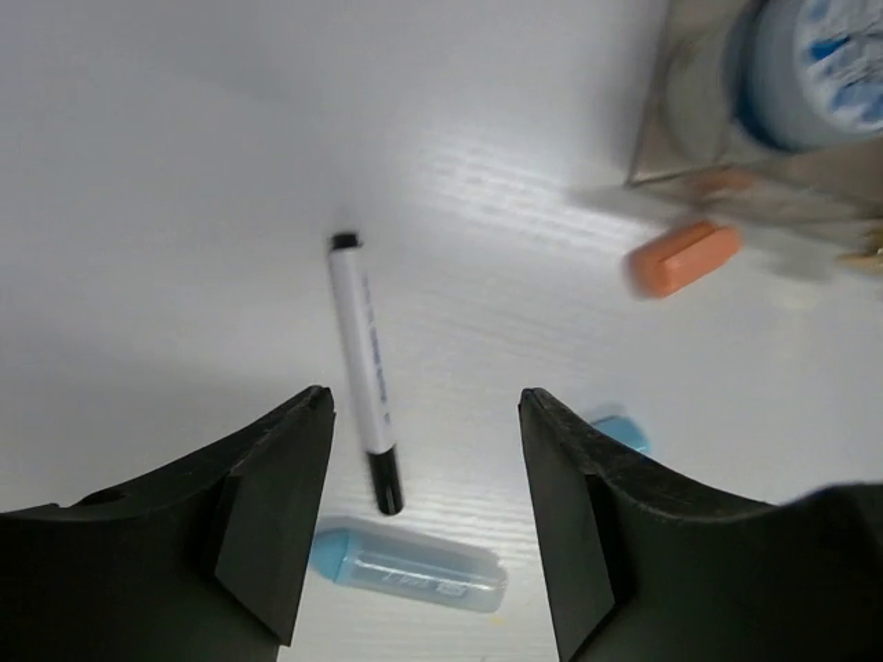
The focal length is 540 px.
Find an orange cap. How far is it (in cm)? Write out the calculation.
Position in the image: (691, 251)
Edges: (637, 279), (736, 230)
Span in the image = sqrt((736 - 637)**2 + (279 - 230)**2) = 110 px
True span ~ 4.9 cm
Depth = focal length * true span / span in the image = 540 * 4.9 / 110 = 24.1 cm
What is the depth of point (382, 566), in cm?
23.5
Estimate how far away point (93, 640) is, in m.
0.06
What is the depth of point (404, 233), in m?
0.23
